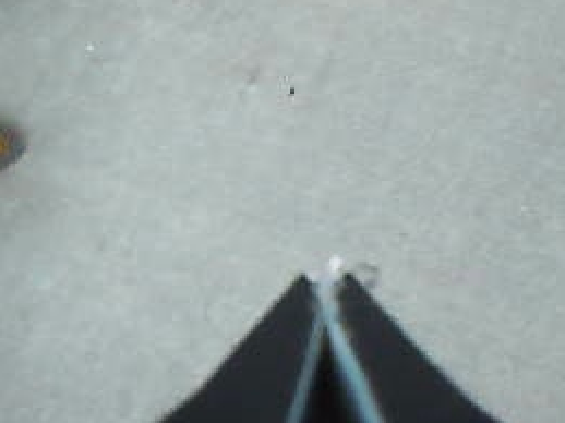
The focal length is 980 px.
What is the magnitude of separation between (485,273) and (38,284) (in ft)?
0.744

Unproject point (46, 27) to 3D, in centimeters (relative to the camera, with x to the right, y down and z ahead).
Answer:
(-13.9, -10.9, 57.8)

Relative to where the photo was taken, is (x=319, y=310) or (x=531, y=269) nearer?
(x=319, y=310)

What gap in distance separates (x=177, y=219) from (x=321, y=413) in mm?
401

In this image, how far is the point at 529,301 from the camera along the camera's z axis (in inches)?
18.43

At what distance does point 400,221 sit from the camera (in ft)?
1.625

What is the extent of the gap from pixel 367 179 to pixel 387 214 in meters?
0.022

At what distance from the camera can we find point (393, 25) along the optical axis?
1.767 ft

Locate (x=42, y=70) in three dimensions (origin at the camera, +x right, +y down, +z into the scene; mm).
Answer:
(-138, -81, 567)

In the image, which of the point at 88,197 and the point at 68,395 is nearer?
the point at 68,395

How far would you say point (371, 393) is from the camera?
0.099 m

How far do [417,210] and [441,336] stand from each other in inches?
2.56

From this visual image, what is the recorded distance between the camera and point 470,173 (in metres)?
0.498

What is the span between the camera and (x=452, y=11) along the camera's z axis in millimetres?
535

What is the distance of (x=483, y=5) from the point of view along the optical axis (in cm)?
53.4

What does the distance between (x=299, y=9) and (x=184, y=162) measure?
0.364 feet

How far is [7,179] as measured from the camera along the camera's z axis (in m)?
0.544

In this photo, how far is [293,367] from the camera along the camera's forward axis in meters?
0.103

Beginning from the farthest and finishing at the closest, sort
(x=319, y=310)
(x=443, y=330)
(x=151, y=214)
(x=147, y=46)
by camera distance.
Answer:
(x=147, y=46)
(x=151, y=214)
(x=443, y=330)
(x=319, y=310)

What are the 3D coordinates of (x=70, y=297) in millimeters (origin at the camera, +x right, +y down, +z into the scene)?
(-107, 43, 513)

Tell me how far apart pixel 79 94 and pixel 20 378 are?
158 mm

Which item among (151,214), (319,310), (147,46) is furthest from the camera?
(147,46)

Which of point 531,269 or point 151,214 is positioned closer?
point 531,269
